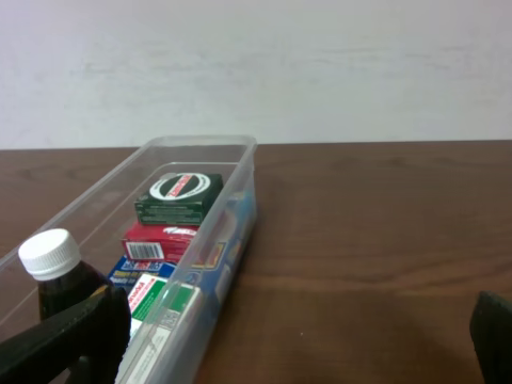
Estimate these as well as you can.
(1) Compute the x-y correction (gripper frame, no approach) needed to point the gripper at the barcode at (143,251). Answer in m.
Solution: 0.140 to the left / 0.105 down
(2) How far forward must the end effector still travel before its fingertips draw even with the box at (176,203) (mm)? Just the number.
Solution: 191
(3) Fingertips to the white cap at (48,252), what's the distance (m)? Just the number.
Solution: 0.191
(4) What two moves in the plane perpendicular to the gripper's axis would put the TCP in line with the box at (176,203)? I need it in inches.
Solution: 4.2 to the left / 2.4 down
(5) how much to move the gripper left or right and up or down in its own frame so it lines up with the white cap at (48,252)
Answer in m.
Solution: 0.154 to the left / 0.050 down
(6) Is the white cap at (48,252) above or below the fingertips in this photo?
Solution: above
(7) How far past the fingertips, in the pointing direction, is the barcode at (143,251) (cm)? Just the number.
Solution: 18.3
